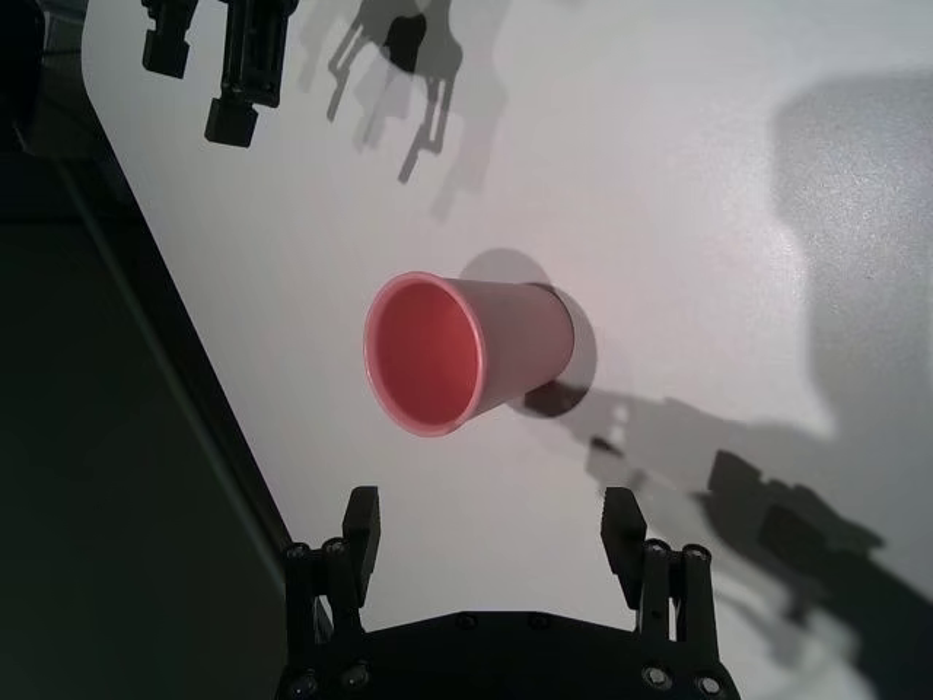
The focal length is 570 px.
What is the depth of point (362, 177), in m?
0.364
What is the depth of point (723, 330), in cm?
23.1
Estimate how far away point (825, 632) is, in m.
0.218
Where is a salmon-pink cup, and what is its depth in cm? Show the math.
Position in the image: (455, 349)
Endpoints: (370, 382), (548, 290)
Size in the image = sqrt((548 - 370)**2 + (382 - 290)**2) = 200 px
Real size ~ 9.4 cm
Depth = focal length * real size / size in the image = 570 * 9.4 / 200 = 26.8 cm
